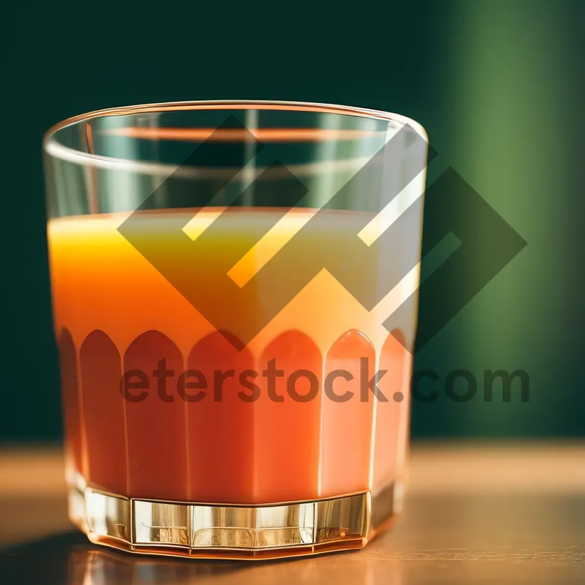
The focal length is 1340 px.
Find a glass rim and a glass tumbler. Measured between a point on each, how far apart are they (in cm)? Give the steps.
Glass rim: at (210, 106), depth ≈ 28.6 cm
Glass tumbler: at (235, 323), depth ≈ 28.8 cm
Offset in the image plane ≈ 4.7 cm
Depth offset = 28.8 - 28.6 = 0.2 cm
Straight-line distance = √(offset in the image plane² + depth offset²) = √(4.7² + 0.2²) = 4.7 cm
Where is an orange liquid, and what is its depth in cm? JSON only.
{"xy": [222, 421], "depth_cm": 28.7}
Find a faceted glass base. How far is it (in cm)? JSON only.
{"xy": [232, 523], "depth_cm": 28.4}
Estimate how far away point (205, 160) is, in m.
0.316
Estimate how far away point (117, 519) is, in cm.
29.5
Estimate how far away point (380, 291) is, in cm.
30.4
